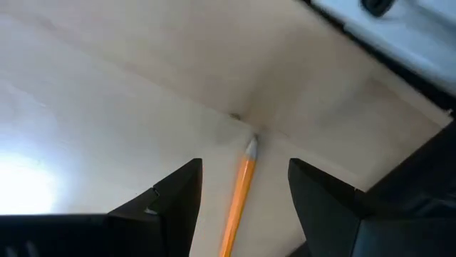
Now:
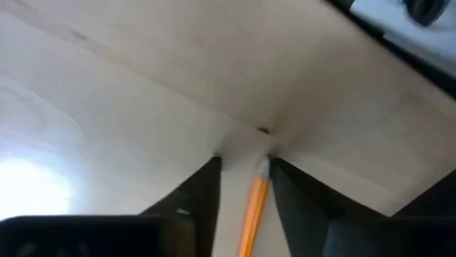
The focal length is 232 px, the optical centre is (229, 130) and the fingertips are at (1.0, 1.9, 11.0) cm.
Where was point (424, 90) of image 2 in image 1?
[382, 76]
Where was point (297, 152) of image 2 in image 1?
[268, 136]
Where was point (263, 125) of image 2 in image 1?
[235, 111]
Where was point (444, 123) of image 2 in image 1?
[403, 106]
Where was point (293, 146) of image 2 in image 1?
[264, 131]
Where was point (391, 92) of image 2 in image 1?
[354, 78]
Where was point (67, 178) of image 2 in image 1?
[44, 166]
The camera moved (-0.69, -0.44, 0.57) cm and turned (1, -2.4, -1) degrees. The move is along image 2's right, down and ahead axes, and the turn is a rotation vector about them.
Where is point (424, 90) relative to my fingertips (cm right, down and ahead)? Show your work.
Same point in image 1: (382, 76)
Lens distortion: small
With the camera's turn undone = (382, 76) rotated by (-1, 2.4, 1) degrees = (397, 82)
Shift in x = 397 − 424 = -27 px
Pixels from centre = 397 − 229 = 168 px
Depth = (focal length × move right − pixels from centre × move ahead) ÷ shift = (232 × (-0.69) − 168 × 0.57) ÷ (-27) = (-160.08 − 95.76) ÷ (-27) = -255.84 ÷ (-27) = 9.5 cm
Right of the camera = (x − centre x) × depth ÷ focal length = (424 − 229) × 9.5 ÷ 232 = 8.0 cm
Down from the camera = (y − centre y) × depth ÷ focal length = (90 − 130) × 9.5 ÷ 232 = -1.6 cm
From the fingertips = (right, down, depth) − fingertips = (8.0, -1.6, 9.5) − (1.0, 1.9, 11.0) = (7.0, -3.5, -1.5) cm
Between the fingers? no
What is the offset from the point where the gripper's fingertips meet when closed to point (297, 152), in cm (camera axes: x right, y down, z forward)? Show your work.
Same point in image 1: (268, 136)
Lens distortion: small
With the camera's turn undone = (268, 136) rotated by (-1, 2.4, 1) degrees = (278, 141)
Shift in x = 278 − 297 = -19 px
Pixels from centre = 278 − 229 = 49 px
Depth = (focal length × move right − pixels from centre × move ahead) ÷ shift = (232 × (-0.69) − 49 × 0.57) ÷ (-19) = (-160.08 − 27.93) ÷ (-19) = -188.01 ÷ (-19) = 9.9 cm
Right of the camera = (x − centre x) × depth ÷ focal length = (297 − 229) × 9.9 ÷ 232 = 2.9 cm
Down from the camera = (y − centre y) × depth ÷ focal length = (152 − 130) × 9.9 ÷ 232 = 0.9 cm
From the fingertips = (right, down, depth) − fingertips = (2.9, 0.9, 9.9) − (1.0, 1.9, 11.0) = (1.9, -1.0, -1.1) cm
Between the fingers? maybe
